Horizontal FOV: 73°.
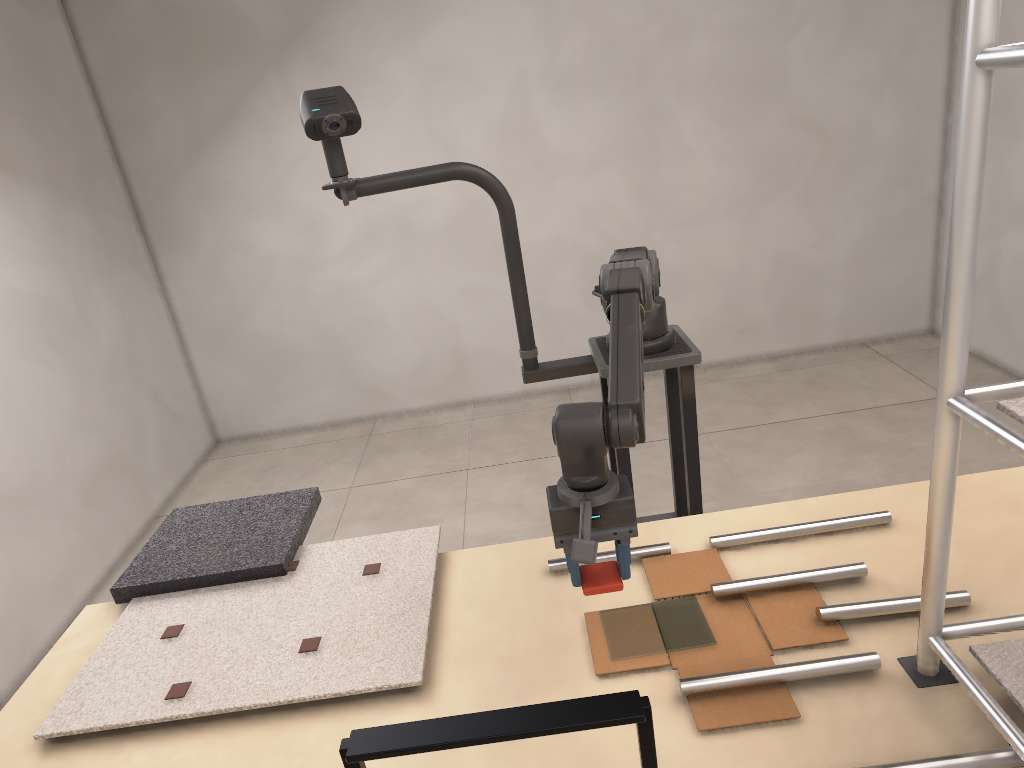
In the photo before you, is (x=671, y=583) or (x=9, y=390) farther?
(x=9, y=390)

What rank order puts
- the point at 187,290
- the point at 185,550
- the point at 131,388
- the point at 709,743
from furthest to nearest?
1. the point at 187,290
2. the point at 131,388
3. the point at 185,550
4. the point at 709,743

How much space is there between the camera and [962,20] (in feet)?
9.644

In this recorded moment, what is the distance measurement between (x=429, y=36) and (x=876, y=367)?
8.155 ft

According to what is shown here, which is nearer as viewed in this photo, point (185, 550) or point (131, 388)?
point (185, 550)

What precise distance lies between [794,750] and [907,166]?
3.236 meters

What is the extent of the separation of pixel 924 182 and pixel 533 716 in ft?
11.362

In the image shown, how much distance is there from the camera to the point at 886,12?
2967 mm

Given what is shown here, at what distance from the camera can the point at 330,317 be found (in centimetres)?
339.3

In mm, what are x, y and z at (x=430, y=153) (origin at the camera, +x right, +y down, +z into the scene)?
(-365, -1034, 3126)

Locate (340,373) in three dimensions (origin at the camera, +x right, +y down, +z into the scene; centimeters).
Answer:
(-86.2, -5.3, 350.2)

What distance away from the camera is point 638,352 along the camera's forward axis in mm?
797

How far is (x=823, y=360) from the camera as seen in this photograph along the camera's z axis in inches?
133.68

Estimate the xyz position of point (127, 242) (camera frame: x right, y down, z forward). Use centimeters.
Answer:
(-170.1, -62.6, 308.3)

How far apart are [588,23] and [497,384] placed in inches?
66.48

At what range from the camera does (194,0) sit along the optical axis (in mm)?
2878

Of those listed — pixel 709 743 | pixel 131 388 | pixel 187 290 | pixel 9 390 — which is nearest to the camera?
pixel 709 743

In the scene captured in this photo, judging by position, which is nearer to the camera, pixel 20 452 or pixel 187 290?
pixel 20 452

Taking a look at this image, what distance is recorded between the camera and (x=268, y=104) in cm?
303.2

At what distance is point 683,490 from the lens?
156.1cm

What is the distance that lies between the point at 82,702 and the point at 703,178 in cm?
302.9

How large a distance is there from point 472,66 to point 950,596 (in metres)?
2.789

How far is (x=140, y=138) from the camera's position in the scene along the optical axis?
3.068 metres
